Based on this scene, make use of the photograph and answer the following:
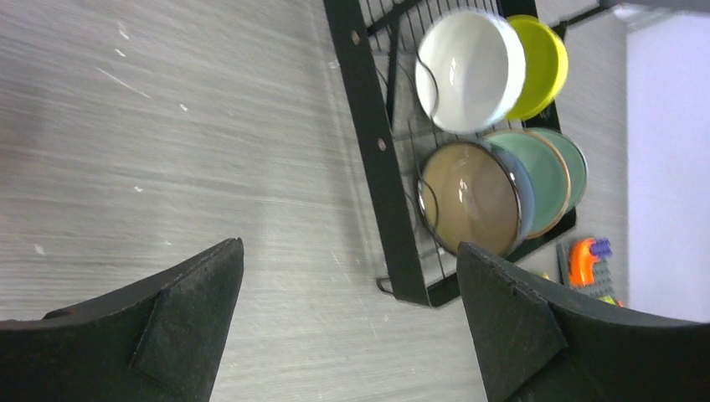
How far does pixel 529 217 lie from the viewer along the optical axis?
1.036 feet

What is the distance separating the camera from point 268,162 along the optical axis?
0.32m

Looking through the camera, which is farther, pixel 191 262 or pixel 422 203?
pixel 422 203

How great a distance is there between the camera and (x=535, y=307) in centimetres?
8.4

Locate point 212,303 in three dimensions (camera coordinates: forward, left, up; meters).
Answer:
(0.115, 0.046, -0.032)

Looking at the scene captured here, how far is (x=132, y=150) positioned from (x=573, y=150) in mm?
425

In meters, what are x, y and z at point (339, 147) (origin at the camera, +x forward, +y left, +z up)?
(0.363, 0.015, 0.056)

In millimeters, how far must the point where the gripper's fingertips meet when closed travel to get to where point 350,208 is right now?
217

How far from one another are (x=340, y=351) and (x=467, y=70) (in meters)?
0.31

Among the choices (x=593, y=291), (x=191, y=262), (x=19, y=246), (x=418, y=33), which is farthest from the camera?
(x=593, y=291)

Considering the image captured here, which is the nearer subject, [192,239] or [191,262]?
[191,262]

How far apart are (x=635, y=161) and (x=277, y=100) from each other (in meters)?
0.76

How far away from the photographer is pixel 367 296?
37.2cm

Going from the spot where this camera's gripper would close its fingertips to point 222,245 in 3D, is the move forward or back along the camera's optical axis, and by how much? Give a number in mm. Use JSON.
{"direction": "back", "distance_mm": 22}

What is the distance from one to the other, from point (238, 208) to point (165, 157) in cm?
6.8

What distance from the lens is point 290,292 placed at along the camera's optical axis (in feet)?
1.08

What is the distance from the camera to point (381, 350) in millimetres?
376

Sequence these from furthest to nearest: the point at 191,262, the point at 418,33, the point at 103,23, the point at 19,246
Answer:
the point at 418,33
the point at 103,23
the point at 19,246
the point at 191,262

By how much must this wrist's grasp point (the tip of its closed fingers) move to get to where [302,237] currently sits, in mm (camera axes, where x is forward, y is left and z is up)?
(188, 46, -14)

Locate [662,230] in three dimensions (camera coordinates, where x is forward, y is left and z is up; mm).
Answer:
(682, -587, -52)

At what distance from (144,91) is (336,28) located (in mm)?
169

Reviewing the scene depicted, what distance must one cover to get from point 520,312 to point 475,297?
3.3 centimetres

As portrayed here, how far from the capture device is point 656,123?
0.71 m

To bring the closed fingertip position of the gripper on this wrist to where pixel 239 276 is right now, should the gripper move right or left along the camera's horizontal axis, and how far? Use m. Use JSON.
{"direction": "left", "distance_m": 0.044}

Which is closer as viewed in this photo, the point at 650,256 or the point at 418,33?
the point at 418,33

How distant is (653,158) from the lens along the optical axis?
70.7 centimetres

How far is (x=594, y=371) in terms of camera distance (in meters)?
0.06
